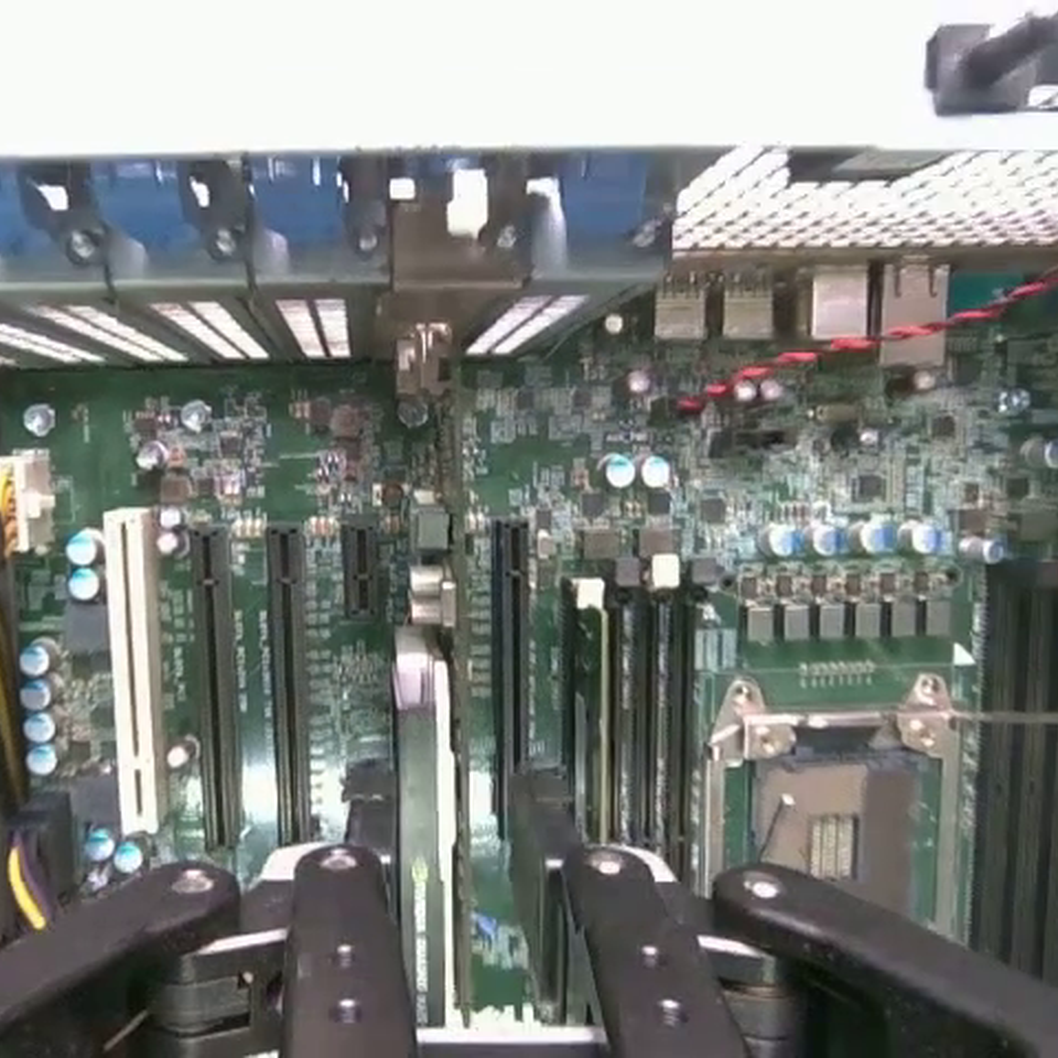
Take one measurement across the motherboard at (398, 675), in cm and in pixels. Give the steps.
True size ≈ 27.0 cm
Edge pixels: (27, 706), (985, 628)
Size in the image = √((985 - 27)² + (706 - 628)²) = 961 px
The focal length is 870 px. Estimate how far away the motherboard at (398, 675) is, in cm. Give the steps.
Depth = focal length · true size / size in the image = 870 · 27.0 / 961 = 24.4 cm
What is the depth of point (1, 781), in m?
0.235
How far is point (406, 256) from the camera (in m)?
0.128
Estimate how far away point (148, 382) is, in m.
0.232
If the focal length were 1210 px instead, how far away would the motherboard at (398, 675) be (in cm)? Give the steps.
Depth = focal length · true size / size in the image = 1210 · 27.0 / 961 = 34.0 cm
